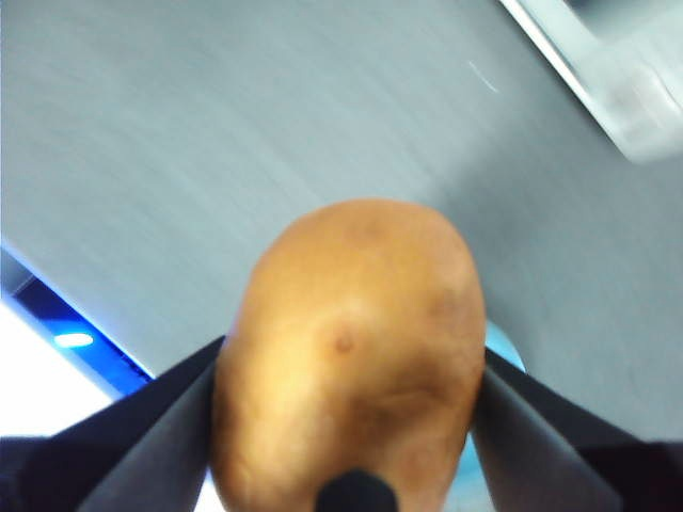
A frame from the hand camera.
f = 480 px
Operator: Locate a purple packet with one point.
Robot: I can't spot any purple packet.
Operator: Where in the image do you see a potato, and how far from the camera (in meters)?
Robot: (353, 342), 0.08 metres
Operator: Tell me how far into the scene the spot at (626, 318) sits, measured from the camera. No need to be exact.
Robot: 0.41 metres.
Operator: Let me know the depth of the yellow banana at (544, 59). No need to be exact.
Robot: I can't answer that: there isn't a yellow banana in the photo.
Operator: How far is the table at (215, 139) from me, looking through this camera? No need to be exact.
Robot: 0.36 metres.
